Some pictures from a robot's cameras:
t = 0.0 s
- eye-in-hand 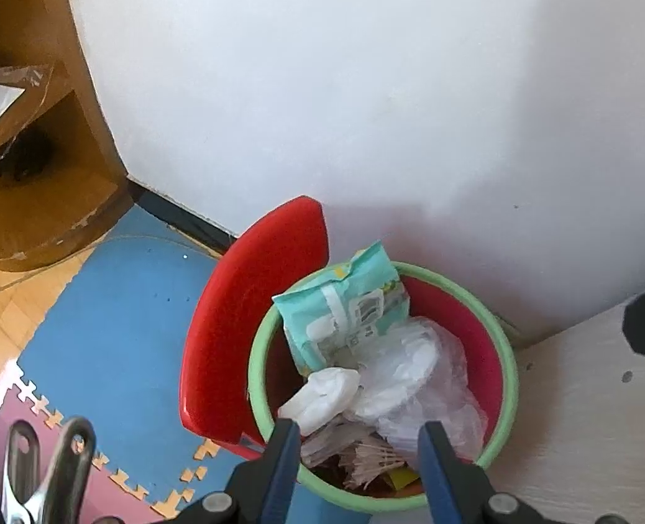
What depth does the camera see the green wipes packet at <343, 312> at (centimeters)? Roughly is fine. 34
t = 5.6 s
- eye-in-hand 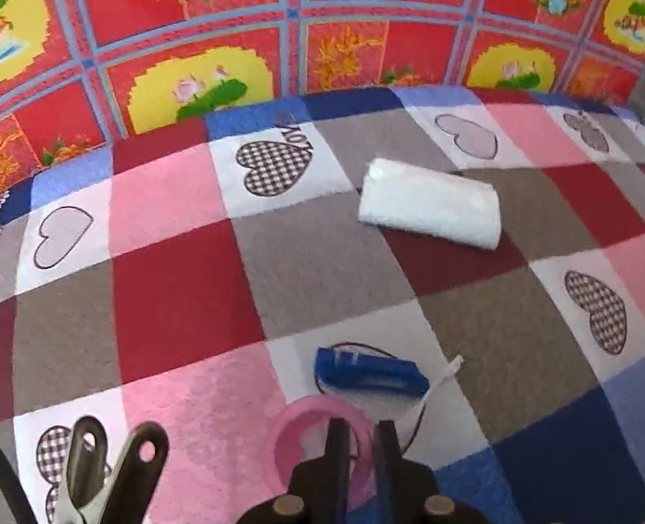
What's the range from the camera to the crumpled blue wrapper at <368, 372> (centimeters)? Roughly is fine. 16
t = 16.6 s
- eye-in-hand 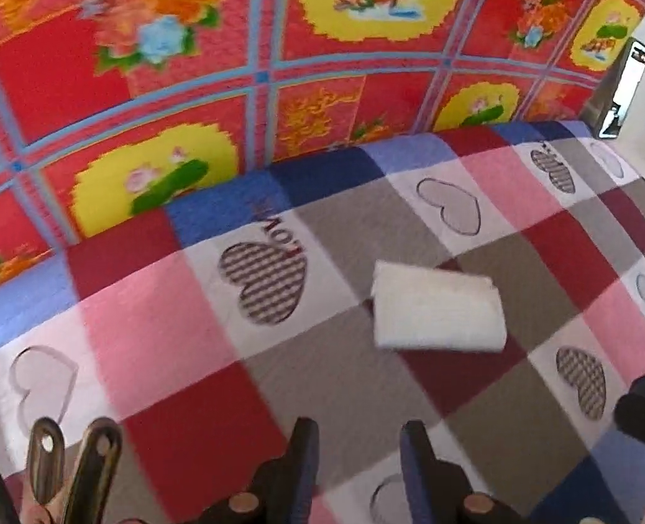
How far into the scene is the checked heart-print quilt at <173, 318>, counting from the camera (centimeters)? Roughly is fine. 20
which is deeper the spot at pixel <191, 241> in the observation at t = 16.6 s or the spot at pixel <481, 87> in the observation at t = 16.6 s spot at pixel <481, 87> in the observation at t = 16.6 s
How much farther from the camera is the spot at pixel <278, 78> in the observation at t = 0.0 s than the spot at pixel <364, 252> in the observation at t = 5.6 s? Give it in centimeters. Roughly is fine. 20
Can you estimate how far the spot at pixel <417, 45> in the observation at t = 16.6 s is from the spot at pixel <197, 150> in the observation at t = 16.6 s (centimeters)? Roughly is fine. 17
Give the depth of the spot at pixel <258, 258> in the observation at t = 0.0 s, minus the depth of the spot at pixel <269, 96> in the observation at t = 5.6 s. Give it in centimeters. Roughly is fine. 9
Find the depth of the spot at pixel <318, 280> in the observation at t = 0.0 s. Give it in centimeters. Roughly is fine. 35
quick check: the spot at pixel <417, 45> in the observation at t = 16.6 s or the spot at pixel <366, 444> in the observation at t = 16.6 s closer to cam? spot at pixel <366, 444> in the observation at t = 16.6 s
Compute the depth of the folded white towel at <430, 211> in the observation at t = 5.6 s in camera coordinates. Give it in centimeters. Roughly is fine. 20
